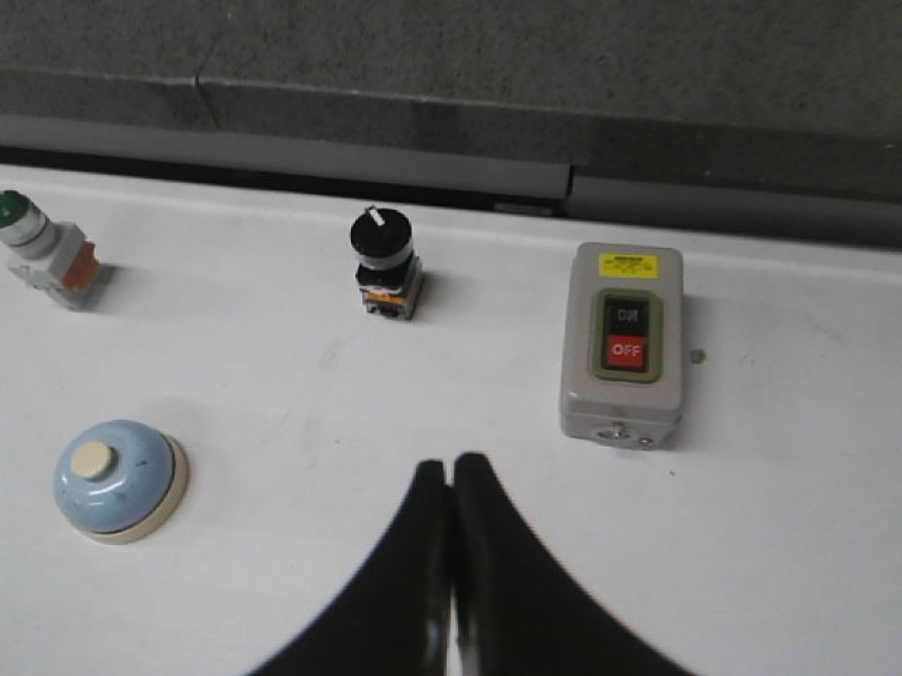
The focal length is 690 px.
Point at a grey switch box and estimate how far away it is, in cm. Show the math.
Pixel: (622, 369)
Opposite edges: (566, 342), (681, 349)
Apparent size = √((681 - 566)² + (349 - 342)²) = 115 px
Actual size ≈ 5.7 cm
Distance from the camera = focal length · actual size / apparent size = 690 · 5.7 / 115 = 34.2 cm
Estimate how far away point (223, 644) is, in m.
0.340
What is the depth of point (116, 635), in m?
0.344
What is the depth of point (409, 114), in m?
0.402
